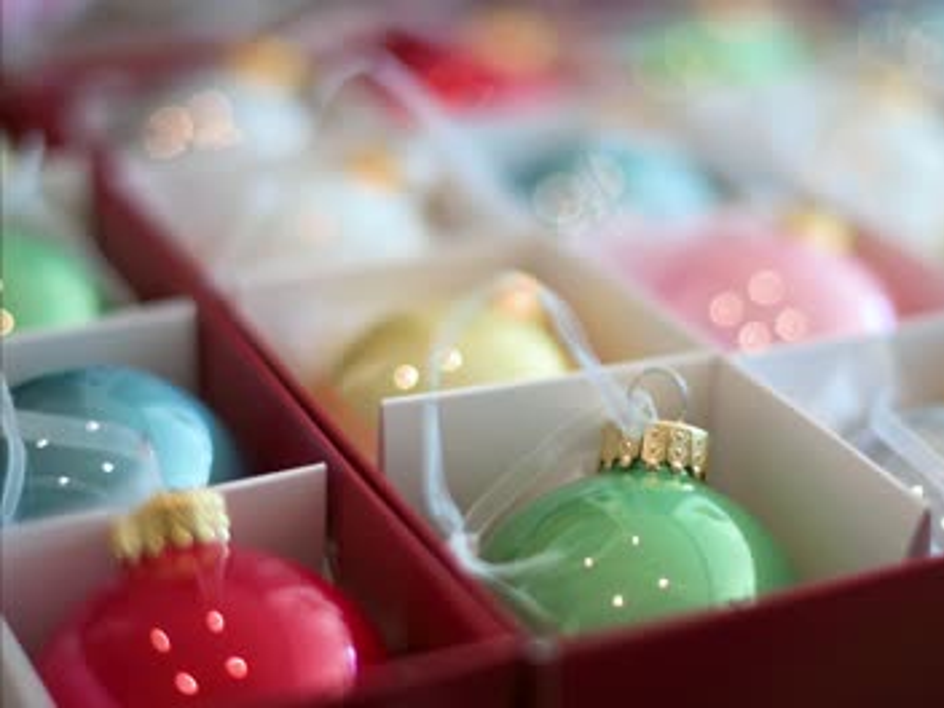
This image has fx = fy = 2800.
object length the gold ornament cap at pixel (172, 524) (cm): 2
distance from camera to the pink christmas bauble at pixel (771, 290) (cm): 69
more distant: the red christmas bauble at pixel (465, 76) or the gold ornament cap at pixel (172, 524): red christmas bauble
